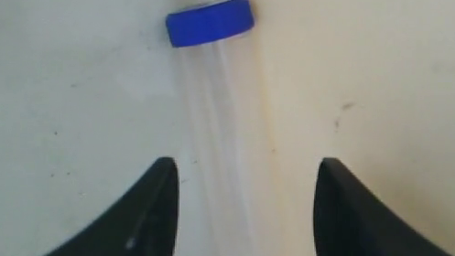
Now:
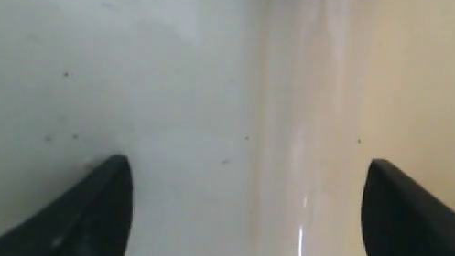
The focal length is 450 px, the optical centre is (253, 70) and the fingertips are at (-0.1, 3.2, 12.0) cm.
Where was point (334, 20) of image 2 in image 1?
[228, 65]
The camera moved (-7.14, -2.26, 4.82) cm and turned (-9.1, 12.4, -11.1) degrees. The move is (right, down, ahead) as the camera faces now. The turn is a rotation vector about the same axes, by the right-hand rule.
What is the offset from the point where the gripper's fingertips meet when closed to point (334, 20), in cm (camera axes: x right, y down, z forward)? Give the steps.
Match in image 1: (228, 65)
Lens distortion: small
With the camera's turn undone = (228, 65) rotated by (9.1, -12.4, 11.1) degrees = (135, -23)
Disparity in x = 135 - 334 = -199 px
Pixels from centre = 135 - 253 = -118 px
Depth = (focal length * move right - pixels from centre * move ahead) / disparity = (450 * (-7.14) - (-118) * 4.82) / (-199) = (-3213 - (-568.76)) / (-199) = -2644.24 / (-199) = 13.3 cm
Right of the camera = (x - centre x) * depth / focal length = (334 - 253) * 13.3 / 450 = 2.4 cm
Down from the camera = (y - centre y) * depth / focal length = (20 - 70) * 13.3 / 450 = -1.5 cm
From the fingertips = (right, down, depth) - fingertips = (2.4, -1.5, 13.3) - (-0.1, 3.2, 12.0) = (2.5, -4.7, 1.3) cm
Would closing now pinch that exact spot? no
